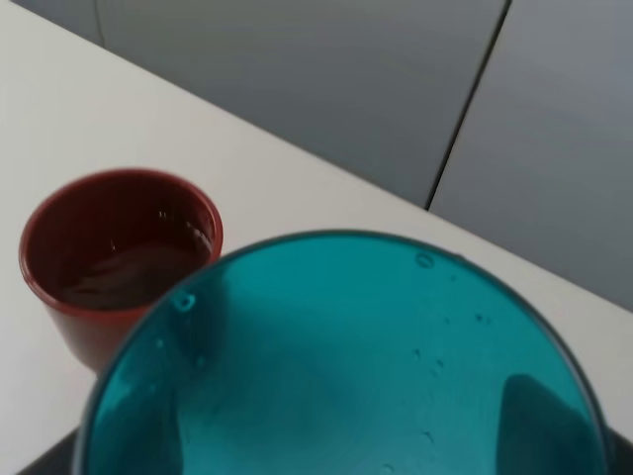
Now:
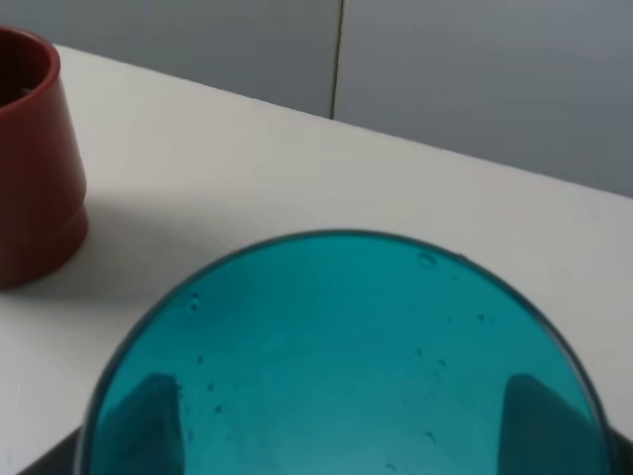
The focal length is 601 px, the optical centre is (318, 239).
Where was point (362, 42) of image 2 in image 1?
[483, 125]
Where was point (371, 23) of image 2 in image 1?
[497, 111]
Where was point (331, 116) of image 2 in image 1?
[435, 178]
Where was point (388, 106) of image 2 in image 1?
[496, 185]
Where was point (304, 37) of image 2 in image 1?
[423, 106]
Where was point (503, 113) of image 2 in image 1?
[618, 222]
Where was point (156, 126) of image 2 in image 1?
[276, 230]
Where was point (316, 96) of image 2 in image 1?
[423, 158]
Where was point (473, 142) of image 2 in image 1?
[578, 238]
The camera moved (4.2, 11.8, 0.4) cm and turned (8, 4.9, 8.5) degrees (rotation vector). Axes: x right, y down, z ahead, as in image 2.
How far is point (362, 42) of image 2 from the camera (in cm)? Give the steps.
Match in image 1: (483, 125)
Lens distortion: small
With the camera's turn undone = (483, 125) rotated by (-8, -4.9, -8.5) degrees = (415, 193)
Shift in y = 193 - 42 = 151 px
Pixels from centre = 193 - 239 = -46 px
Depth = (focal length * move down - pixels from centre * move ahead) / shift = (601 * 11.8 - (-46) * 0.4) / 151 = (7091.8 - (-18.4)) / 151 = 7110.2 / 151 = 47.1 cm
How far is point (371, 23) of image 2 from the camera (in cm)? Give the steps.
Match in image 1: (497, 111)
Lens distortion: small
With the camera's turn undone = (497, 111) rotated by (-8, -4.9, -8.5) degrees = (425, 178)
Shift in y = 178 - 23 = 155 px
Pixels from centre = 178 - 239 = -61 px
Depth = (focal length * move down - pixels from centre * move ahead) / shift = (601 * 11.8 - (-61) * 0.4) / 155 = (7091.8 - (-24.4)) / 155 = 7116.2 / 155 = 45.9 cm
